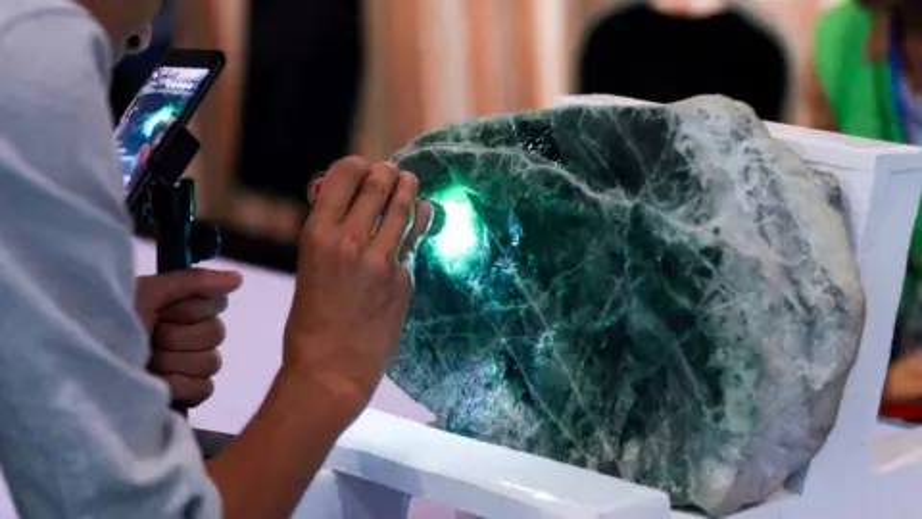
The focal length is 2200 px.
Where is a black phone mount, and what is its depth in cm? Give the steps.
Pixel: (177, 208)
Edge pixels: (169, 135), (185, 412)
Apparent size = √((185 − 169)² + (412 − 135)²) = 277 px
Actual size ≈ 22.2 cm
Distance = focal length × actual size / apparent size = 2200 × 22.2 / 277 = 176.3 cm
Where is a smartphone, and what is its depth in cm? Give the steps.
Pixel: (162, 110)
Edge pixels: (121, 179), (202, 50)
Apparent size = √((202 − 121)² + (179 − 50)²) = 152 px
Actual size ≈ 12.4 cm
Distance = focal length × actual size / apparent size = 2200 × 12.4 / 152 = 179.5 cm
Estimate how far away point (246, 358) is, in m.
2.54
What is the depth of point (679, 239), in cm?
177.6
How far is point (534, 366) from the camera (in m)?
1.88
